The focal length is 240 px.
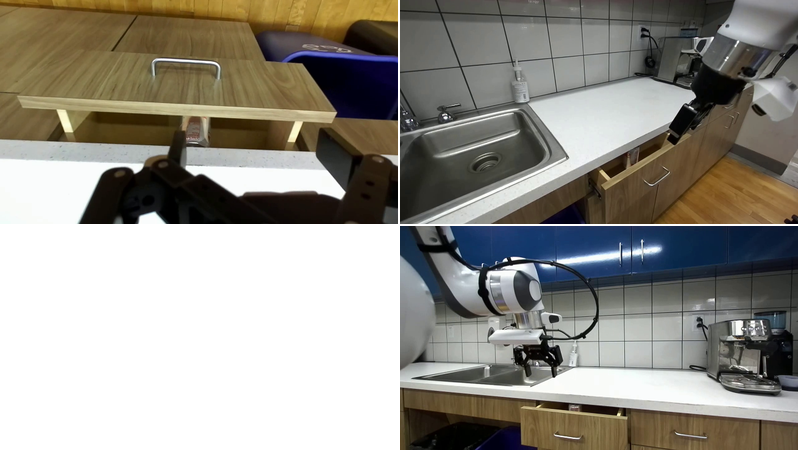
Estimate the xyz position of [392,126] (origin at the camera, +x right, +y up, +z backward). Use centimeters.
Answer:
(38.6, -3.1, -47.9)

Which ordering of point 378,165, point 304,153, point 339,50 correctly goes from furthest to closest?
point 339,50, point 304,153, point 378,165

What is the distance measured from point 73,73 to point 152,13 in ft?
2.436

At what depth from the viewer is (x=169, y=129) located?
0.491 metres

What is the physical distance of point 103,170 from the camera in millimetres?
344

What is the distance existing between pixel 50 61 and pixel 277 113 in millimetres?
569

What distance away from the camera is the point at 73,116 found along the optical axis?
39.1 cm

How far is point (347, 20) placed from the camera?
41.15 inches

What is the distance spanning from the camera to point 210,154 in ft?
1.169

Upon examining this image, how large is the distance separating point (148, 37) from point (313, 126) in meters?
0.561

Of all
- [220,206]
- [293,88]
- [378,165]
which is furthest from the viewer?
[293,88]

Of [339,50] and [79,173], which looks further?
[339,50]

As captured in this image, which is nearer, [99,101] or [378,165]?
[378,165]

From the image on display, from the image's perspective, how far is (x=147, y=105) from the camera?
1.128ft

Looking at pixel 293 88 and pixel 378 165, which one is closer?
pixel 378 165

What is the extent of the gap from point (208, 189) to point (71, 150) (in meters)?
0.319

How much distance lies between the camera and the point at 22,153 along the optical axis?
34.1 cm

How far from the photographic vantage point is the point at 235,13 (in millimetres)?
1034

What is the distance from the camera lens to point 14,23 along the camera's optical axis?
812 millimetres

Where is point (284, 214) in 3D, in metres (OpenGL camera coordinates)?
(0.029, -0.035, -0.083)

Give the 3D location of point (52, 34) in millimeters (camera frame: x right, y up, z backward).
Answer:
(-443, 235, -756)

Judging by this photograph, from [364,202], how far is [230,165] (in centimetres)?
26.9

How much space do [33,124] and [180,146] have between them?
40.7 centimetres
